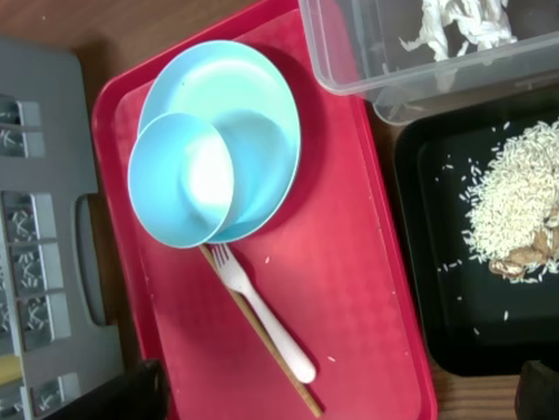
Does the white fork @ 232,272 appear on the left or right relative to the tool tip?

Left

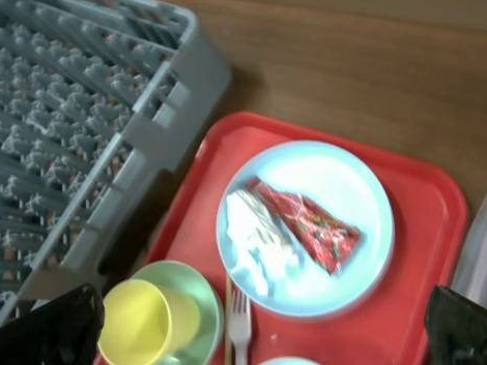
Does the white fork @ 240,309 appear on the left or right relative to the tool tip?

Left

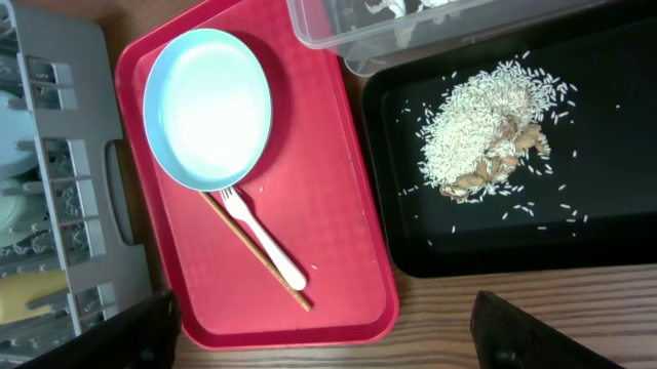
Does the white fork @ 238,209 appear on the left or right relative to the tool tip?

Left

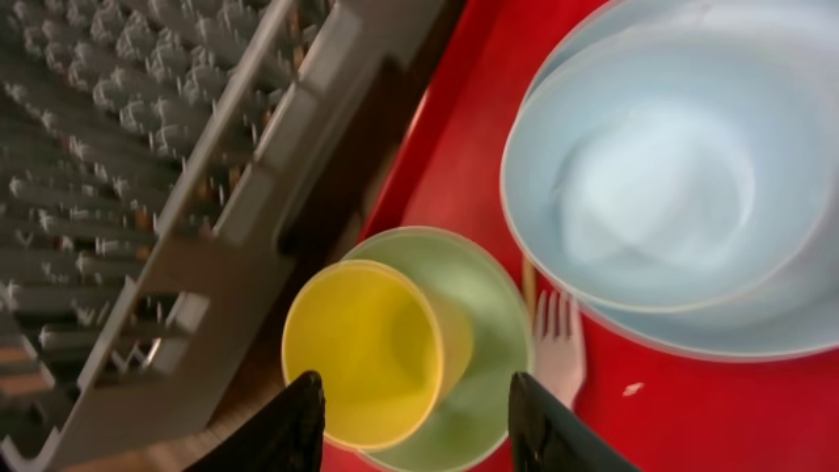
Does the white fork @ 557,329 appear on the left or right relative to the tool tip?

Right

